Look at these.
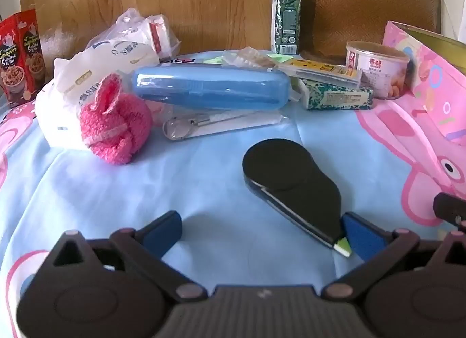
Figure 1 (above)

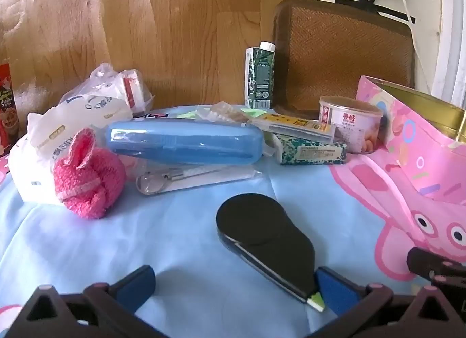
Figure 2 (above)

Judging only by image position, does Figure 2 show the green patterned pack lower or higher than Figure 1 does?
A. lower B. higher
A. lower
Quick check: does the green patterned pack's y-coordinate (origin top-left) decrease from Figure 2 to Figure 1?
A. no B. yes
B. yes
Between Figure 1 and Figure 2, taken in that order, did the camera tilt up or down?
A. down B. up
B. up
